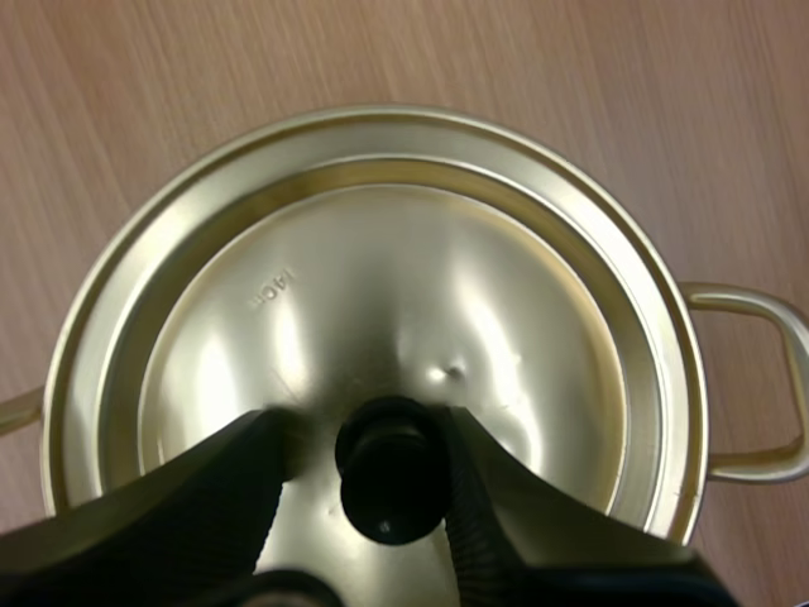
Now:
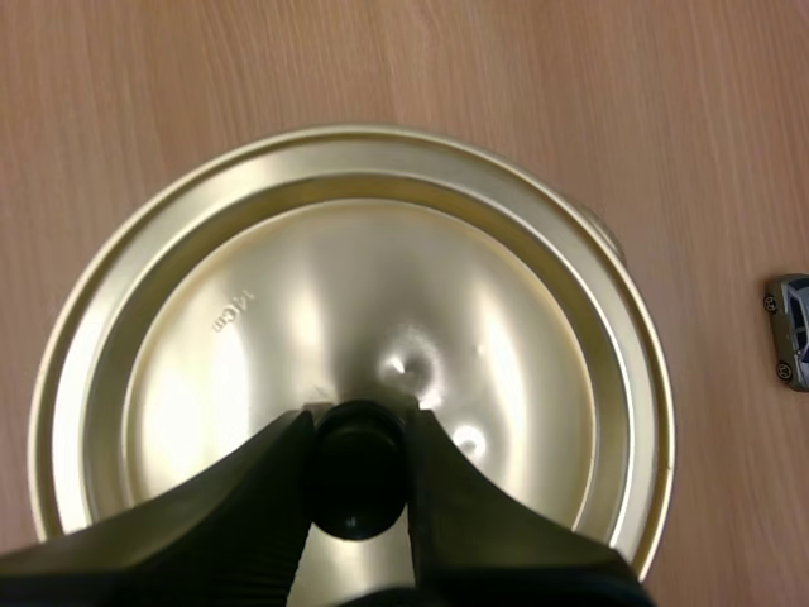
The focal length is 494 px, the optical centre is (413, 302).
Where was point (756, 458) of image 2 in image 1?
out of view
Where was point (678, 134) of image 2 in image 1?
out of view
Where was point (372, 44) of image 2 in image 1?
out of view
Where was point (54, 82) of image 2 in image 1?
out of view
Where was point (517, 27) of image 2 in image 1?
out of view
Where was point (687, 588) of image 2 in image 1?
[774, 496]
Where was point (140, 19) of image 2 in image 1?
out of view
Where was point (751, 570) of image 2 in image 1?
out of view
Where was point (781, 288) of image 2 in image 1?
out of view
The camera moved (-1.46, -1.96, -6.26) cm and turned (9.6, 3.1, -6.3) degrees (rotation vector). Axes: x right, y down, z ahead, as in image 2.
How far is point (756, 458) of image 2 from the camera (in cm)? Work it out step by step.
In image 1: out of view, so can't triangulate
Estimated depth ≈ 28.2 cm
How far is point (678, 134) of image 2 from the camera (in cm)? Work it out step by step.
In image 1: out of view, so can't triangulate
Estimated depth ≈ 29.0 cm
